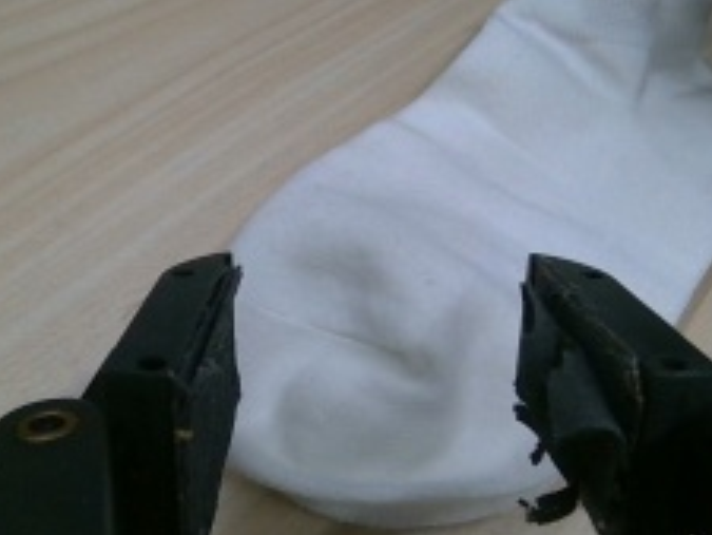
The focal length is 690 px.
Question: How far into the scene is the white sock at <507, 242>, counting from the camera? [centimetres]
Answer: 15.7cm

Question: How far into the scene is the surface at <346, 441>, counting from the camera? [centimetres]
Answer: 11.2cm

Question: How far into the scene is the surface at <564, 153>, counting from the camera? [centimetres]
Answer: 18.3cm

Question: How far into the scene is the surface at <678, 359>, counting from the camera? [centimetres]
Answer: 6.8cm

